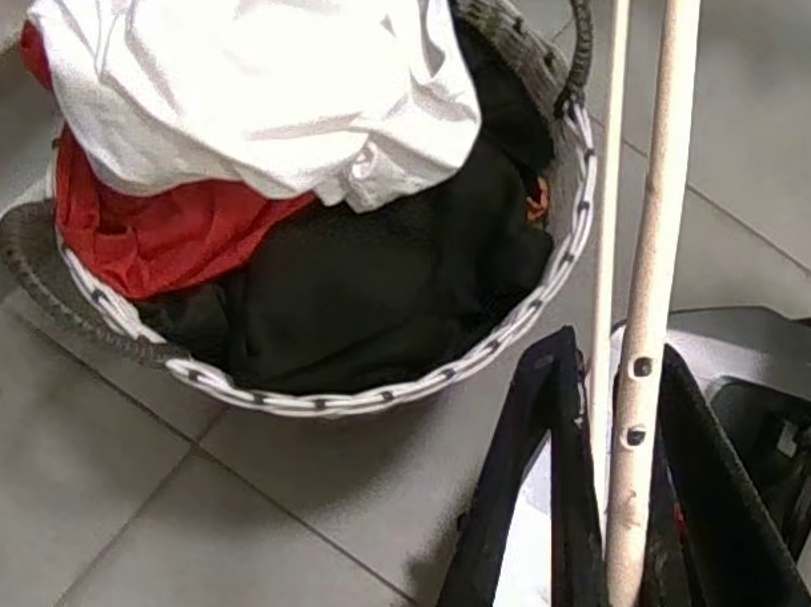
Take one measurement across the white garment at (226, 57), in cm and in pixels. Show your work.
True size ≈ 24.2 cm
Edge pixels: (48, 57), (461, 57)
Size in the image = 461 − 48 = 413 px
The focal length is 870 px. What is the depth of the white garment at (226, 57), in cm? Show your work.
Distance = focal length × true size ÷ size in the image = 870 × 24.2 ÷ 413 = 51.0 cm
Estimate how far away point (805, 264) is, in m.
1.07
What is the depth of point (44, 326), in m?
0.85
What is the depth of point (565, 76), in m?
0.64
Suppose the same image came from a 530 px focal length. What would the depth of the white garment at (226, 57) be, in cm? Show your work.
Distance = focal length × true size ÷ size in the image = 530 × 24.2 ÷ 413 = 31.1 cm
